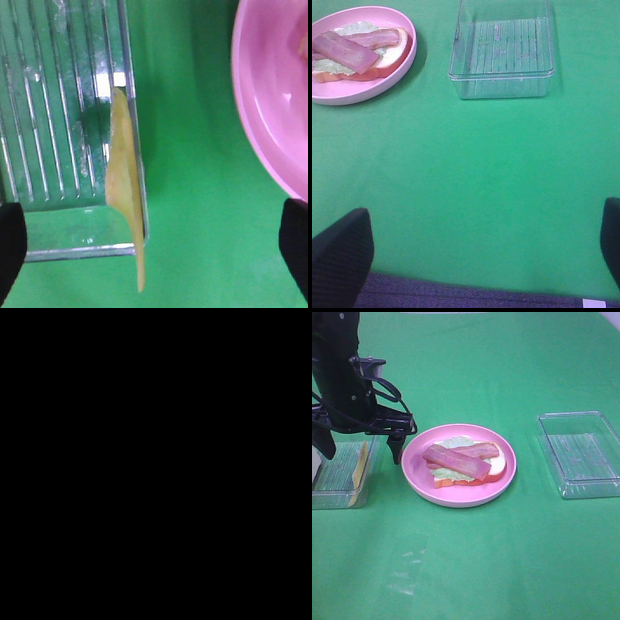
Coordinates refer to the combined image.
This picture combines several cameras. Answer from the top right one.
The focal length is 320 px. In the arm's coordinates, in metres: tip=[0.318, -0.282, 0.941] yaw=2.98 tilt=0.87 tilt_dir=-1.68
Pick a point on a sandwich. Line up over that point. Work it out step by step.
Sandwich: at (353, 55)
Going straight down, the gripper lands at: (489, 283)
Offset right in the picture ≈ -0.194 m
Offset up in the picture ≈ 0.310 m
Picture right, in the arm's axes = (cos(yaw), sin(yaw)) = (cos(2.98), sin(2.98)) = (-0.987, 0.161)
Picture up, in the arm's axes = (-sin(yaw), cos(yaw)) = (-0.161, -0.987)
Move = offset right · picture right + offset up · picture up = -0.194 · (-0.987, 0.161) + 0.310 · (-0.161, -0.987) = (0.142, -0.337) m
Target = tip + move = (0.318, -0.282) + (0.142, -0.337) = (0.460, -0.619) m
Length of the move = √(0.142² + (-0.337)²) = 0.366 m
Lined up before moving (within 0.02 m)? 0.366 ≥ 0.02, so no
